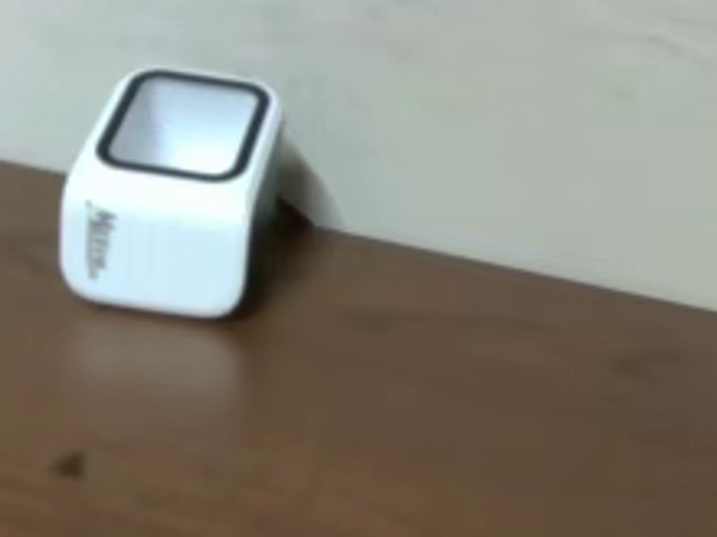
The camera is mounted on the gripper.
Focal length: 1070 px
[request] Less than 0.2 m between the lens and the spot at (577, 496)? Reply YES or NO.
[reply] NO.
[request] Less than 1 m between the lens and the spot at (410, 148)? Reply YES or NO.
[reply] YES.
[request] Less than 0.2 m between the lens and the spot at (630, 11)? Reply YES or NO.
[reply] NO.
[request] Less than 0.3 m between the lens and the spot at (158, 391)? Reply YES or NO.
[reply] NO.
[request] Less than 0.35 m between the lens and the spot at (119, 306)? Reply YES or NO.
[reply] NO.
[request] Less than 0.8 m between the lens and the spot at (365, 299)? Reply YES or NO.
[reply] YES.
